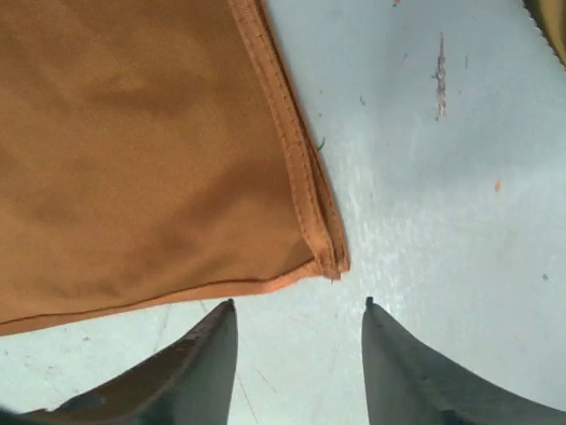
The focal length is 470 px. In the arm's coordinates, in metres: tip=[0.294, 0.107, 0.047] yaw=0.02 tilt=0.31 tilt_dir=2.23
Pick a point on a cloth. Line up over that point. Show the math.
Cloth: at (85, 180)
Going straight down, the gripper lands at: (316, 249)
Offset right in the image ≈ -0.090 m
Offset up in the image ≈ 0.021 m
Image right, in the arm's axes = (cos(yaw), sin(yaw)) = (cos(0.02), sin(0.02)) = (1.000, 0.020)
Image up, in the arm's axes = (-sin(yaw), cos(yaw)) = (-0.020, 1.000)
Move = offset right × image right + offset up × image up = -0.090 × (1.000, 0.020) + 0.021 × (-0.020, 1.000) = (-0.090, 0.019) m
Goal = tip + move = (0.294, 0.107) + (-0.090, 0.019) = (0.204, 0.126) m
Length of the move = √((-0.090)² + 0.019²) = 0.092 m
Lined up before moving (within 0.02 m)? 0.092 ≥ 0.02, so no
